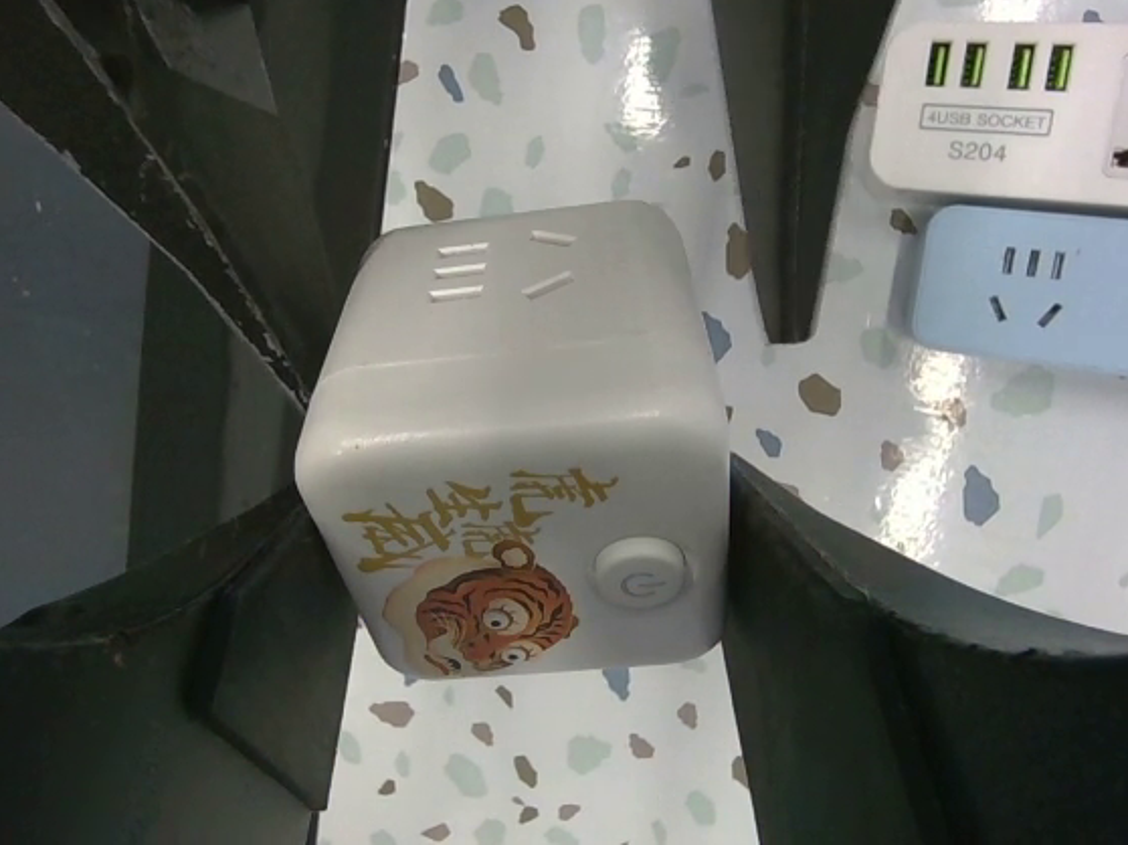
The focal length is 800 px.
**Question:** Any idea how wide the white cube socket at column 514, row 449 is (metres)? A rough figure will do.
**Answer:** The breadth of the white cube socket at column 514, row 449 is about 0.05 m.

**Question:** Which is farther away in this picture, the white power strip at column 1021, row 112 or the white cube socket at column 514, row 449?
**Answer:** For the white power strip at column 1021, row 112 versus the white cube socket at column 514, row 449, the deeper object is the white power strip.

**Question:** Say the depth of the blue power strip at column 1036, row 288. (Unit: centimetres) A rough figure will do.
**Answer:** The blue power strip at column 1036, row 288 lies at roughly 23 cm from the camera.

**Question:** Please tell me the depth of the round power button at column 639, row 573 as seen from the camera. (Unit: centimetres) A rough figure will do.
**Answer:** The round power button at column 639, row 573 sits 11 cm from the camera.

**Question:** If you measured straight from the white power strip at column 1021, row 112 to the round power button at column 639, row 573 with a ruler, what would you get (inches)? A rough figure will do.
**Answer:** The round power button at column 639, row 573 lies at a distance from the white power strip at column 1021, row 112 of about 8 in.

